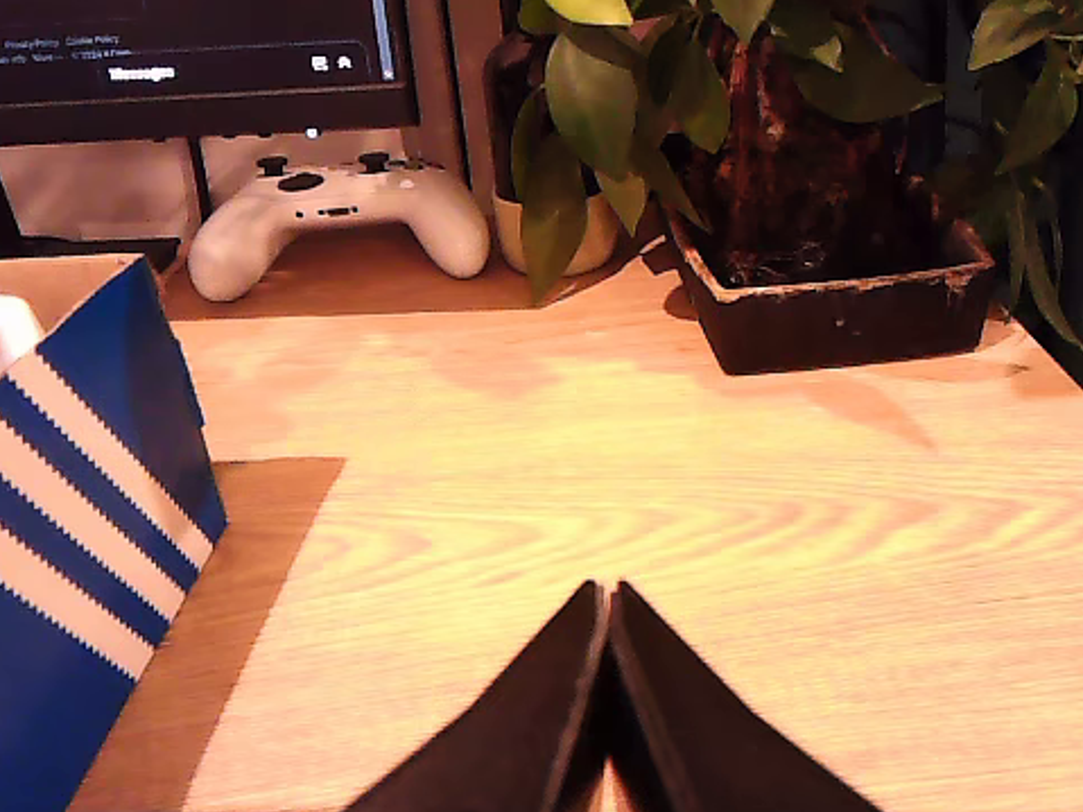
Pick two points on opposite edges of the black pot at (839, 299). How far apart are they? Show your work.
Real size ≈ 12.9 cm
Edge pixels: (688, 293), (988, 302)
Apparent size = √((988 − 688)² + (302 − 293)²) = 300 px
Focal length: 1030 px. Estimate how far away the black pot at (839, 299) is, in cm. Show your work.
Distance from the camera = focal length × real size ÷ apparent size = 1030 × 12.9 ÷ 300 = 44.3 cm
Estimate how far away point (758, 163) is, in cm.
47.0
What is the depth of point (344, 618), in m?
0.33
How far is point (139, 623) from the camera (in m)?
0.32
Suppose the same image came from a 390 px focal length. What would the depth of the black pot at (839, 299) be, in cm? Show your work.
Distance from the camera = focal length × real size ÷ apparent size = 390 × 12.9 ÷ 300 = 16.8 cm
